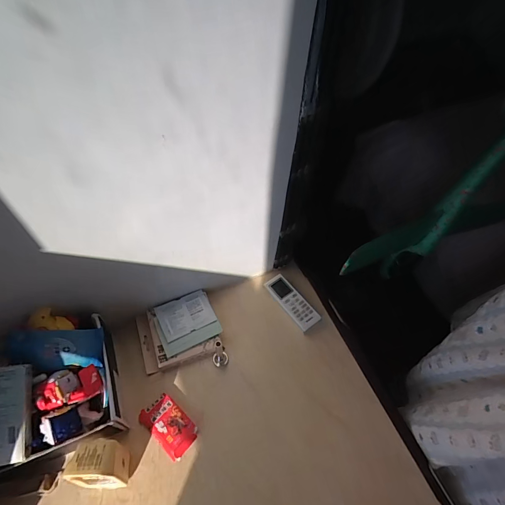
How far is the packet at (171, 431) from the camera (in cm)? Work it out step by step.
Opposite edges: (142, 409), (183, 456)
True span ≈ 9.9 cm
Span in the image = sqrt((183 - 142)^2 + (456 - 409)^2) = 62 px
Focal length ≈ 330 px
Depth = focal length * true span / span in the image = 330 * 9.9 / 62 = 52.7 cm
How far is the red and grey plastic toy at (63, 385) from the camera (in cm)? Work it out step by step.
Opposite edges: (33, 397), (102, 377)
True span ≈ 10.2 cm
Span in the image = sqrt((102 - 33)^2 + (397 - 377)^2) = 72 px
Depth = focal length * true span / span in the image = 330 * 10.2 / 72 = 46.7 cm
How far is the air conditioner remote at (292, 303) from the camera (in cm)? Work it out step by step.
Opposite edges: (272, 278), (313, 326)
True span ≈ 12.5 cm
Span in the image = sqrt((313 - 272)^2 + (326 - 278)^2) = 63 px
Depth = focal length * true span / span in the image = 330 * 12.5 / 63 = 65.5 cm
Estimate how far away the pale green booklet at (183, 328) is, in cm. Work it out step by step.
Opposite edges: (158, 334), (214, 311)
True span ≈ 11.3 cm
Span in the image = sqrt((214 - 158)^2 + (334 - 311)^2) = 61 px
Depth = focal length * true span / span in the image = 330 * 11.3 / 61 = 61.1 cm
